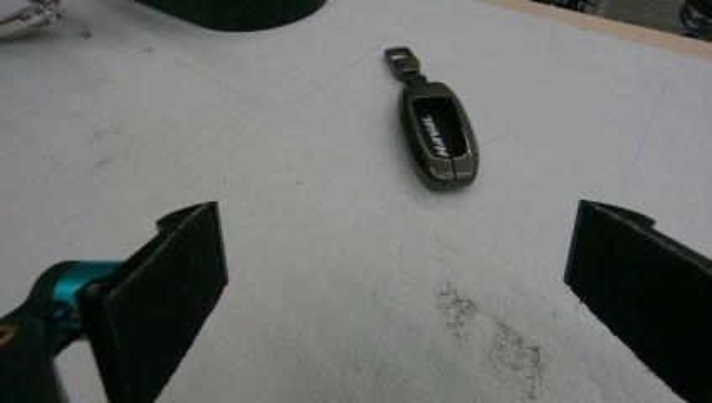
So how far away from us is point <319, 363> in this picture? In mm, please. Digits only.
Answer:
145
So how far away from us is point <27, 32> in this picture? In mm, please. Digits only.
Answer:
346
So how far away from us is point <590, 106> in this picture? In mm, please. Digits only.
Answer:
243
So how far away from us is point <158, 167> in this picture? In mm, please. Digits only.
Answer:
222
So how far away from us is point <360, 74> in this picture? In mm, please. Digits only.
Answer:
279
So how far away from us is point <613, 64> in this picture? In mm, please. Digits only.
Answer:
275
